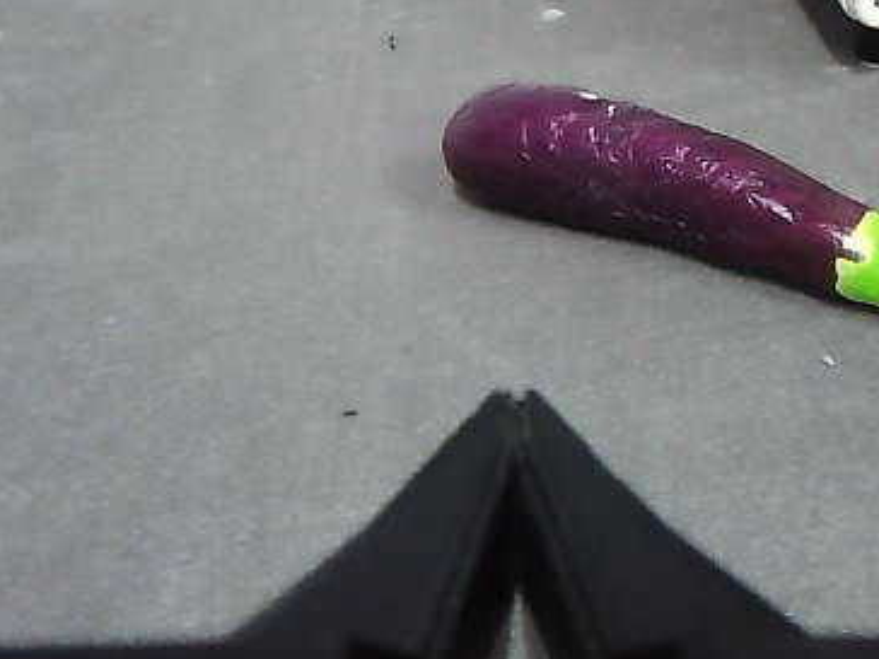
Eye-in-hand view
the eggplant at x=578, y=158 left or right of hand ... Right.
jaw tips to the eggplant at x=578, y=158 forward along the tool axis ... 8.9 inches.
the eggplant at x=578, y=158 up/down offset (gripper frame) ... 1.4 inches down.
